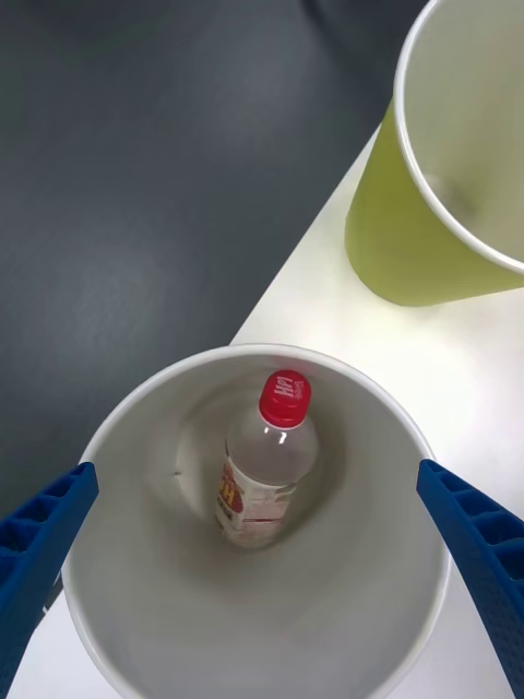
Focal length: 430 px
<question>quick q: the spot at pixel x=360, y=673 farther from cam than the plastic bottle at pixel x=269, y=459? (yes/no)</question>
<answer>No.</answer>
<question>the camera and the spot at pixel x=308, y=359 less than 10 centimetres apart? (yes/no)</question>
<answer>No.</answer>
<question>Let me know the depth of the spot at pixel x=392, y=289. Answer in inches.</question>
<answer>Depth: 16.7 inches.</answer>
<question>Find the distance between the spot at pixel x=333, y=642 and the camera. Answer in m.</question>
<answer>Estimated at 0.267 metres.</answer>
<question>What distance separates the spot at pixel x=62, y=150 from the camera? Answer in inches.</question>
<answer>Roughly 18.7 inches.</answer>
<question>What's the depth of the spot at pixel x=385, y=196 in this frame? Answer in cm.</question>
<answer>Approximately 29.7 centimetres.</answer>
